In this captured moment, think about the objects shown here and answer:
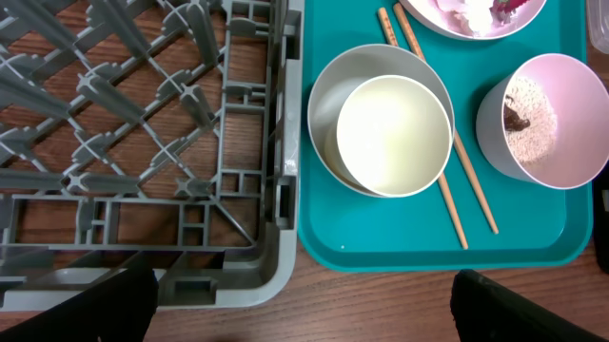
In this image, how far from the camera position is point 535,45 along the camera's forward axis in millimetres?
322

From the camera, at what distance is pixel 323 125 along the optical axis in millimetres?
268

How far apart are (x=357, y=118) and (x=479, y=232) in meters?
0.195

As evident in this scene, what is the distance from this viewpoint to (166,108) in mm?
253

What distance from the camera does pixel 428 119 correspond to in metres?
0.196

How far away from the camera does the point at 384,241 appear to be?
0.913ft

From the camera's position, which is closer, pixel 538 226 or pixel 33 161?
pixel 33 161

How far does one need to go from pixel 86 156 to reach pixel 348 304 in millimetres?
240

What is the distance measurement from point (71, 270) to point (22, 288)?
0.029m

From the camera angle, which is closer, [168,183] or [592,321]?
[168,183]

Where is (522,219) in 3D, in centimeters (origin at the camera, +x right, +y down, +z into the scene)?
(21.8, 4.8, 30.7)

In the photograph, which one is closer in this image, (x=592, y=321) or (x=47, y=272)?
(x=47, y=272)

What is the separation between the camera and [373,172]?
19.0 cm

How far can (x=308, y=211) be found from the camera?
10.49 inches

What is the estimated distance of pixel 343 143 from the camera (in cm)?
18.7

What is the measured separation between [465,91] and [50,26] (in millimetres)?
342

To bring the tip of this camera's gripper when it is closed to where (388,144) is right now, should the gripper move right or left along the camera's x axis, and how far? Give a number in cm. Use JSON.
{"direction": "right", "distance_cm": 5.3}

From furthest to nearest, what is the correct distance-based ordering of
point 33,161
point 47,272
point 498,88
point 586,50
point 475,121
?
point 586,50 → point 475,121 → point 498,88 → point 33,161 → point 47,272

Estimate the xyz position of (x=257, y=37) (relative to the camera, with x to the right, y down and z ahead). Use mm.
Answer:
(-40, -112, 257)

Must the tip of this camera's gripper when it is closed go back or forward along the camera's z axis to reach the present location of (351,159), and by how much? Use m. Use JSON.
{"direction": "forward", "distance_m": 0.091}

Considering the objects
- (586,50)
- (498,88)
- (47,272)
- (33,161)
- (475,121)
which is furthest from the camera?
(586,50)

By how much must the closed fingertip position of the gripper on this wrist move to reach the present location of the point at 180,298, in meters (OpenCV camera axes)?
(-0.064, 0.033, 0.065)

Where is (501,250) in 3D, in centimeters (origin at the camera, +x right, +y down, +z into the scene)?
(19.3, 7.7, 30.1)

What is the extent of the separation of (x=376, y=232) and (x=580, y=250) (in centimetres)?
21.1

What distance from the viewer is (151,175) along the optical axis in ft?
0.785

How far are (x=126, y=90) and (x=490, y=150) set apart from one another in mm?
321

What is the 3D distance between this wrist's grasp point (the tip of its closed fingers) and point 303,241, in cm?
15.6
